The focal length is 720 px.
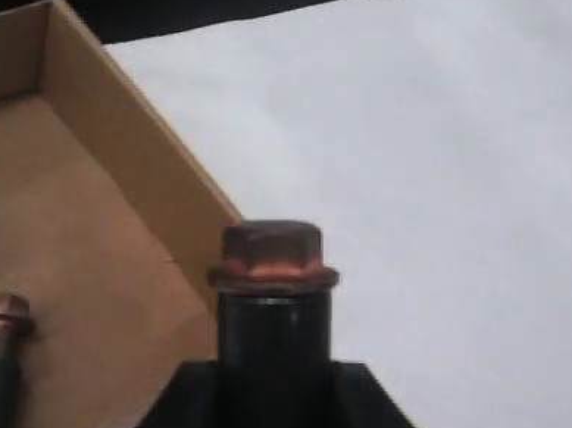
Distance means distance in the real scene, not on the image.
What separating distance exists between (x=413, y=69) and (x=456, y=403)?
0.185 metres

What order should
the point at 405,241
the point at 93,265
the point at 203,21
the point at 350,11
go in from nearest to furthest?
the point at 93,265, the point at 405,241, the point at 203,21, the point at 350,11

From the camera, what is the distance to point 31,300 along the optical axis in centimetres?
24.2

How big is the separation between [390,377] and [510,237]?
10.7cm

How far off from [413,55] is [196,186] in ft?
0.658

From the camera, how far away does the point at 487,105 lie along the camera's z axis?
397 millimetres

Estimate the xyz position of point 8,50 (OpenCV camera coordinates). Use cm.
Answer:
(-10.1, -5.9, 26.2)

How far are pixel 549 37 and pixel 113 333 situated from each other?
0.340 metres

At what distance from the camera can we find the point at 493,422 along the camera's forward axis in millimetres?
284

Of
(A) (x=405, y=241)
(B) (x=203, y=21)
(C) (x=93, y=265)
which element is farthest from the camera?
(B) (x=203, y=21)

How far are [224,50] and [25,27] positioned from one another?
109 millimetres

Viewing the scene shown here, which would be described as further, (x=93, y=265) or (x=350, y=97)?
(x=350, y=97)

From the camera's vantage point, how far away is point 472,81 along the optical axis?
0.404m

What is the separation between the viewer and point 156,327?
0.254 m

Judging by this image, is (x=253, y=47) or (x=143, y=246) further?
(x=253, y=47)

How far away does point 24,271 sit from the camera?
0.247 meters

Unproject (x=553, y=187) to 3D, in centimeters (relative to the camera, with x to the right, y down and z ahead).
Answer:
(13.7, -1.4, 37.8)

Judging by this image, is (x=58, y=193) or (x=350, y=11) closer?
(x=58, y=193)

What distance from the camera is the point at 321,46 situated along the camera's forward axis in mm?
374

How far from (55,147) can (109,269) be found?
0.184 feet

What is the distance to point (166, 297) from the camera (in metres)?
0.262

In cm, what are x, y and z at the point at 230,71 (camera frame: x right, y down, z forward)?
(-2.6, -6.7, 34.0)

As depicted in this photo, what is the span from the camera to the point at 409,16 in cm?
41.6
